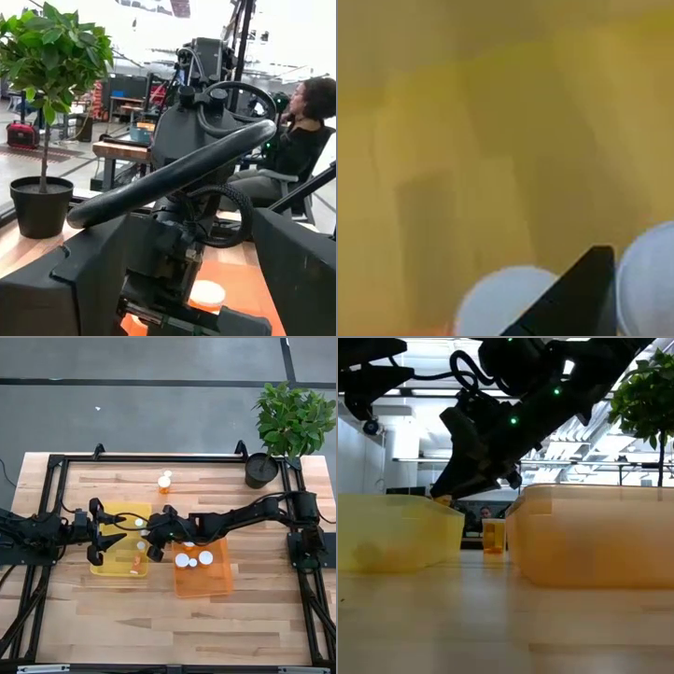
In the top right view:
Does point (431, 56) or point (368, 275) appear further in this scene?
point (431, 56)

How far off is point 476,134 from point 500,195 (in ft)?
0.102

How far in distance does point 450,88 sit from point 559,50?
4.8cm

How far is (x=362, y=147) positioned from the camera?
0.830 ft

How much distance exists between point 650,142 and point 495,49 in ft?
0.271

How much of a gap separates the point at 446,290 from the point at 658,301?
0.398ft

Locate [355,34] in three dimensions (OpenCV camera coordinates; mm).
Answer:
(-56, -52, 252)

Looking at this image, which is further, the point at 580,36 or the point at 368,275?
the point at 580,36

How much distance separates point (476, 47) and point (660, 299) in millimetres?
184

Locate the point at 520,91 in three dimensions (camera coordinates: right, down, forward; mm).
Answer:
(7, -31, 250)

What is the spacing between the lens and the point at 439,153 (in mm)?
243

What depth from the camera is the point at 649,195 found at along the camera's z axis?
210mm

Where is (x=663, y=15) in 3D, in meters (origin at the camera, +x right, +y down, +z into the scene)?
(0.069, -0.067, 0.257)

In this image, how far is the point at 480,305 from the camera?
134 mm

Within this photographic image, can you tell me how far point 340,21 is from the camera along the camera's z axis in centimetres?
24.7

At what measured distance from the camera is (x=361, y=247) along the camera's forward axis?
227 mm

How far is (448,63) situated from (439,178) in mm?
57

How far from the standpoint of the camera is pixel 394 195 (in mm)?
236

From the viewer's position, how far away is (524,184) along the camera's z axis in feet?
0.739

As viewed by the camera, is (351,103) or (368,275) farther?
(351,103)

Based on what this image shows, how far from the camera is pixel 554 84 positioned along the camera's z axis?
24.9cm
